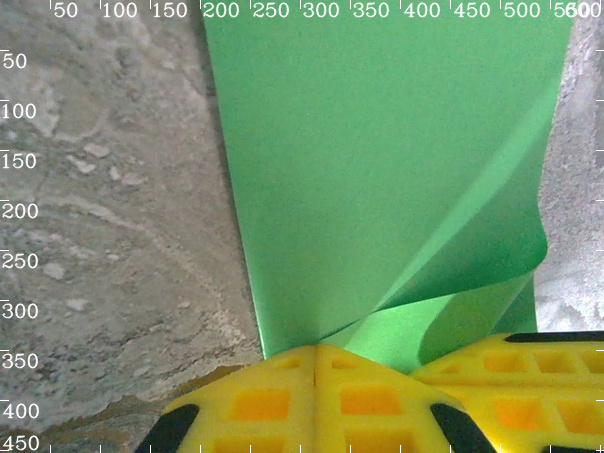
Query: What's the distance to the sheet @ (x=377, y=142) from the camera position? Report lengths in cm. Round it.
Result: 8 cm
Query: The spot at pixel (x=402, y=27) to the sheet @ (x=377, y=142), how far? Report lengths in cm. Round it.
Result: 2 cm
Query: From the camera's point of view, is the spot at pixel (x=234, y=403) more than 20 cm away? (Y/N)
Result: N
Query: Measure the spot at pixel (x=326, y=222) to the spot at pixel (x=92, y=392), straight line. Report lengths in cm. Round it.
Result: 5 cm
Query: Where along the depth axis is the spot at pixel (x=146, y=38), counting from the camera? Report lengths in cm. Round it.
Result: 5 cm
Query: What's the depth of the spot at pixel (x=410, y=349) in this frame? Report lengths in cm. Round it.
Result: 11 cm
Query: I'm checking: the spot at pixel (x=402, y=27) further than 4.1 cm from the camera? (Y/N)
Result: Y
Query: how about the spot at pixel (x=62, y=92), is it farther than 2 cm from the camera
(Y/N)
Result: Y
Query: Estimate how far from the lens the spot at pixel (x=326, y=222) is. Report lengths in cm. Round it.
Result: 8 cm
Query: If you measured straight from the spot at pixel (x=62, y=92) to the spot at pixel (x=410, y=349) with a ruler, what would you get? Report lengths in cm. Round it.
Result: 10 cm
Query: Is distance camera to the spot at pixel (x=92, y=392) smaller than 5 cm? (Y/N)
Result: N
